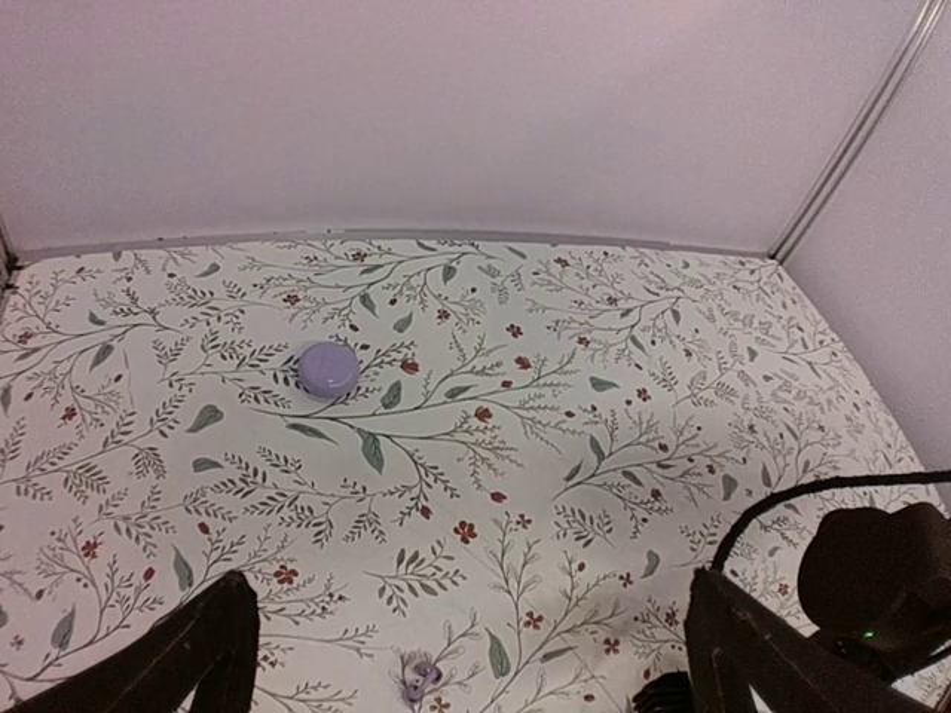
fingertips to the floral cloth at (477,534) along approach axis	192 millimetres
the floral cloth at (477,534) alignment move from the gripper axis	3 millimetres right, 179 millimetres down
